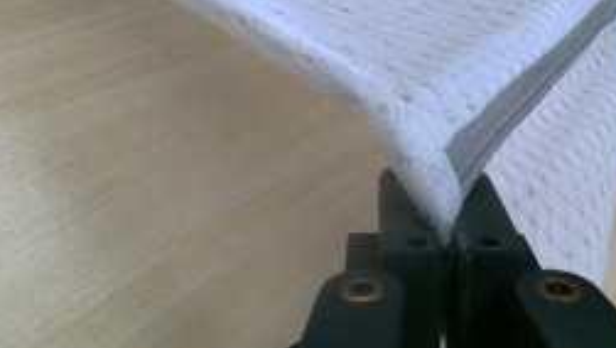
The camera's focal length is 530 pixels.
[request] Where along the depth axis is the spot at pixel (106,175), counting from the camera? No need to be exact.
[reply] 13cm
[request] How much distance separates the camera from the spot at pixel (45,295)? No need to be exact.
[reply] 12cm
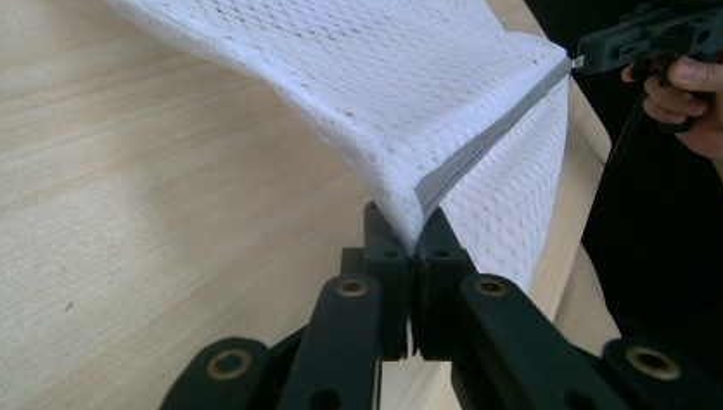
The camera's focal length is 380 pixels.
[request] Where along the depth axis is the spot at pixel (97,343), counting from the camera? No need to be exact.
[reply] 10cm
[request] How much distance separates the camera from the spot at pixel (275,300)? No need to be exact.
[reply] 14cm
